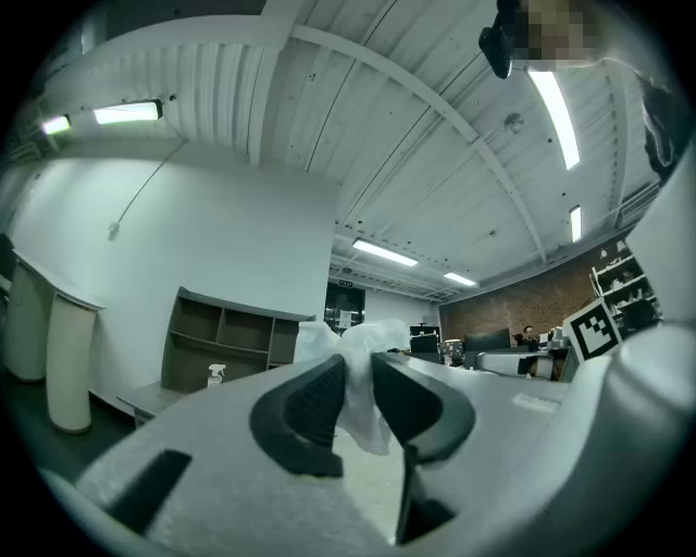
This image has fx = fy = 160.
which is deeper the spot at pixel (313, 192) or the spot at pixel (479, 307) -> the spot at pixel (479, 307)
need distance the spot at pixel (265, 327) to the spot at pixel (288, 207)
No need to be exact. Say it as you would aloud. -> one hundred five centimetres
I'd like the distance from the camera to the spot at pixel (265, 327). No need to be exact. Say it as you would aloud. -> ninety-eight centimetres
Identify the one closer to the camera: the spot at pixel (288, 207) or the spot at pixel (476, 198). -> the spot at pixel (288, 207)
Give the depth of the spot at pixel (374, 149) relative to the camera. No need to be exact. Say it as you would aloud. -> one hundred forty-one centimetres
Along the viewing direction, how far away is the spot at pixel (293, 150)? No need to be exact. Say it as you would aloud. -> one hundred forty-one centimetres
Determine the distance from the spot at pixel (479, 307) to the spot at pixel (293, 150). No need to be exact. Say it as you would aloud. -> five hundred sixty-nine centimetres
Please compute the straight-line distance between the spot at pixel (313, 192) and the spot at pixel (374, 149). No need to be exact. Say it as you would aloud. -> seventy-six centimetres
